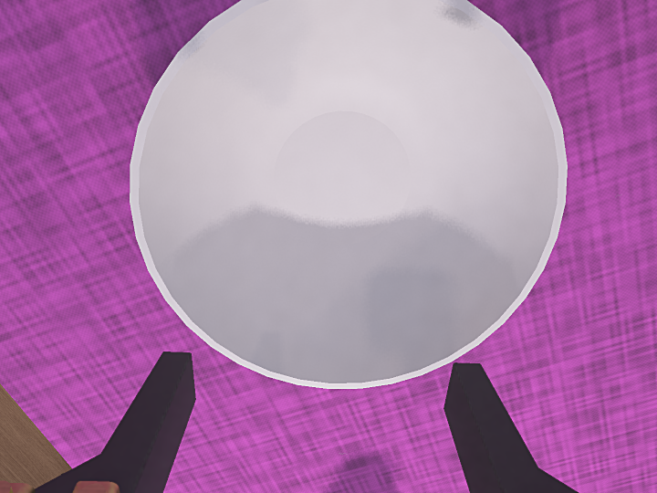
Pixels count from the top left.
<question>What's the left-right separation from the fingertips to the bowl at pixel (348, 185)? (Unit: millimeters) A rough figure will do. Use signs: + is left.</question>
<answer>-11</answer>
<question>Figure out whether the spot at pixel (113, 415) lies left or right of the hand.</question>
<answer>left</answer>
<question>Can you tell me how I should move the hand, sideways, vertically and forward or back, to get to the spot at pixel (200, 45)? (Unit: millimeters) A rough figure will do. Positive means left and down and forward.</question>
<answer>(+37, -75, +61)</answer>
